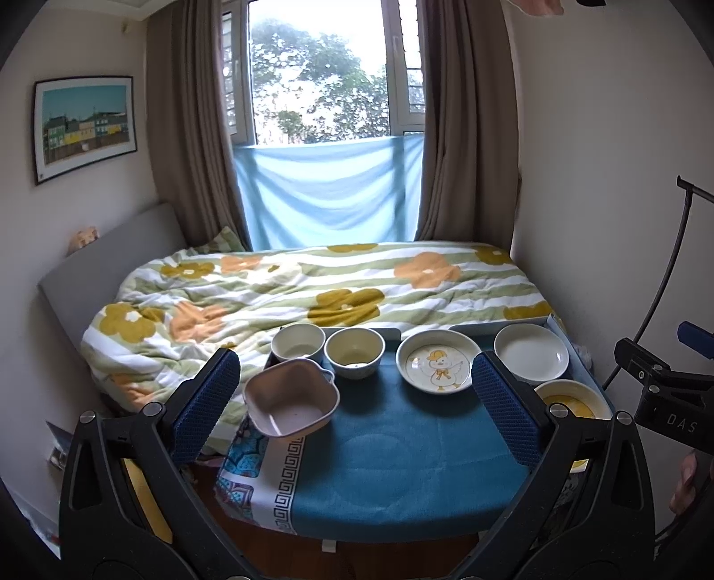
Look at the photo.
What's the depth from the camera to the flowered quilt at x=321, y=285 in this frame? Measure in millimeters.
I'd estimate 1168 mm.
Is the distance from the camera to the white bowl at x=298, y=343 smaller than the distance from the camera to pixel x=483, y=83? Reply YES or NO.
YES
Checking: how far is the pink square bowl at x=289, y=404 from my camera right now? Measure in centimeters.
Roughly 45.1 cm from the viewpoint.
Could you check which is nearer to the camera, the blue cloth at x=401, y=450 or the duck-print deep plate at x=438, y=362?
That would be the blue cloth.
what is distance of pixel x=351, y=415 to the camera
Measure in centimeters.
Roughly 43.1 cm from the viewpoint.
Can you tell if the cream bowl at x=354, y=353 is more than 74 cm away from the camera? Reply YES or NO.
NO
